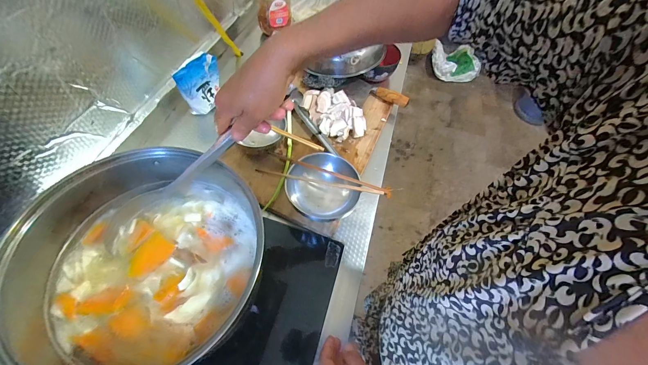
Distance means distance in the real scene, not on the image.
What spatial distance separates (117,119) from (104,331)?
44.9cm

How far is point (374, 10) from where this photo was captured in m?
0.269

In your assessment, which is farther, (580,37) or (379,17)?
(379,17)

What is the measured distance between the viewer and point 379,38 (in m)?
0.290

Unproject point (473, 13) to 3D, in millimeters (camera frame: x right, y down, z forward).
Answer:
(143, -162, 265)

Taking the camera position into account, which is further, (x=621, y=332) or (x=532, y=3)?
(x=532, y=3)

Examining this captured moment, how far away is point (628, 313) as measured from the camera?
140 mm

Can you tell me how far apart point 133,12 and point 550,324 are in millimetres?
794

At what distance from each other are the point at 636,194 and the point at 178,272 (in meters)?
0.469

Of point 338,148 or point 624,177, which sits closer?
point 624,177

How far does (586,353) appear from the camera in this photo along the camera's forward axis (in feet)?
0.490

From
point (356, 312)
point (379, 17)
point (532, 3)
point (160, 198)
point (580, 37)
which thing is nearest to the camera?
point (580, 37)

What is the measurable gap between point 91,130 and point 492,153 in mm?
2151

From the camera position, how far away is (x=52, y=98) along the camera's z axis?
1.527 feet

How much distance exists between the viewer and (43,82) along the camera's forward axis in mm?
446

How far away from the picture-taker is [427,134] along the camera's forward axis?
1.925 meters

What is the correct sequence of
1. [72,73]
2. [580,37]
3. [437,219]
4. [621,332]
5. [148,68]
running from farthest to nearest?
[437,219], [148,68], [72,73], [580,37], [621,332]

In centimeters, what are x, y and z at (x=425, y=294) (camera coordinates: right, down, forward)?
(10.7, 11.8, 29.3)

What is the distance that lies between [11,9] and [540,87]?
2.172 feet

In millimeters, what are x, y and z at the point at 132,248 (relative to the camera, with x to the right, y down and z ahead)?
(-280, 96, 404)

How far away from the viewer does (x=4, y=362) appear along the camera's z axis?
257 mm

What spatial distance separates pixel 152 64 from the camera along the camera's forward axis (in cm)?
65.2

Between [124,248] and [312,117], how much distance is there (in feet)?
1.671
